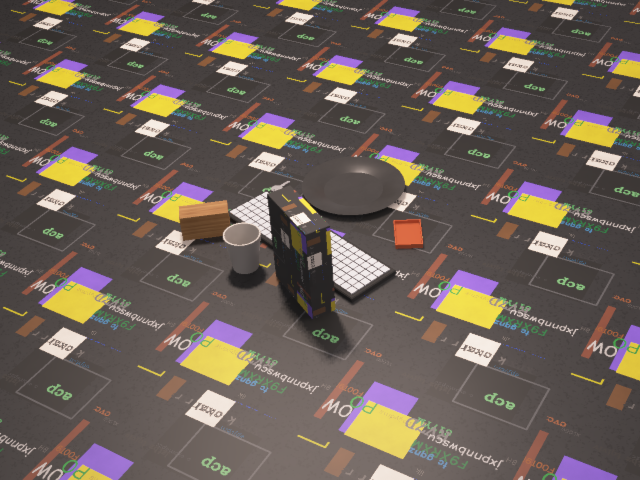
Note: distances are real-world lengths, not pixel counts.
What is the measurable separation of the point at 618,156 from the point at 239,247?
0.985m

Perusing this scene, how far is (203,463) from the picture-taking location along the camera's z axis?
5.600 ft

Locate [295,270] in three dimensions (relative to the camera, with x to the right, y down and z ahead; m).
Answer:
(-0.050, 0.062, 1.974)

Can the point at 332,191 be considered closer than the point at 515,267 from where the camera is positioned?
No

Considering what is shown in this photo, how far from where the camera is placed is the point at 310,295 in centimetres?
194.6

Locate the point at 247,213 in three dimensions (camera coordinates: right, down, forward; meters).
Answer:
(-0.168, -0.061, 2.263)

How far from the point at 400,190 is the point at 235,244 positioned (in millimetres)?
431

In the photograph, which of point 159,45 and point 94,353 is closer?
point 94,353

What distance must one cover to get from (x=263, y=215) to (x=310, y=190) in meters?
0.145

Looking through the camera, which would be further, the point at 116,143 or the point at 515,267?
the point at 116,143

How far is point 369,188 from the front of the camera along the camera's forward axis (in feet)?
7.659

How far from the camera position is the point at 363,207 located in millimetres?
2265

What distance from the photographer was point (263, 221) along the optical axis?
7.324 feet

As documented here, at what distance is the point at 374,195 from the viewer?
2310 mm

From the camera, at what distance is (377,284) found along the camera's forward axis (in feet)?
6.721

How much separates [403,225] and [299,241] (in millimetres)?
394

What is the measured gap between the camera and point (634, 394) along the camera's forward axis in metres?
1.775
